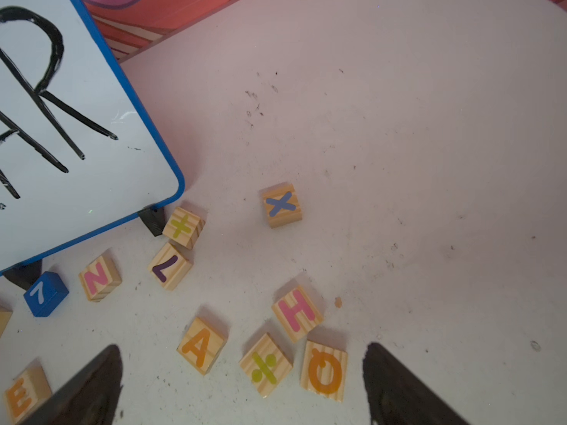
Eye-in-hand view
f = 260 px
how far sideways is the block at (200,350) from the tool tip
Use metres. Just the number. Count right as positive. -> -0.041
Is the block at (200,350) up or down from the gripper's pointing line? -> down
